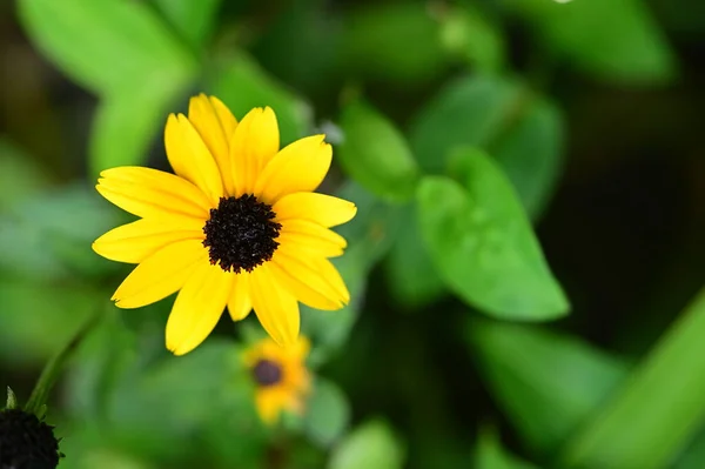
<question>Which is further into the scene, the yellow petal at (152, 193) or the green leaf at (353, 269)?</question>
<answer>The green leaf</answer>
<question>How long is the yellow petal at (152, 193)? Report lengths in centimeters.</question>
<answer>2.2 cm</answer>
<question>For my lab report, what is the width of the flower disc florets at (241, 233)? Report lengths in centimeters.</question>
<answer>1.5 cm</answer>
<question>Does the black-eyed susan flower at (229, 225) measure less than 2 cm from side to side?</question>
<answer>No</answer>
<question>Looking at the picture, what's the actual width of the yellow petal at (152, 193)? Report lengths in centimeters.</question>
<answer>0.9 cm</answer>
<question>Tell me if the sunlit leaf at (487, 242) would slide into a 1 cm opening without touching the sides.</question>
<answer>No</answer>
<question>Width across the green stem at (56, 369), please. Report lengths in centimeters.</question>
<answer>0.3 cm</answer>
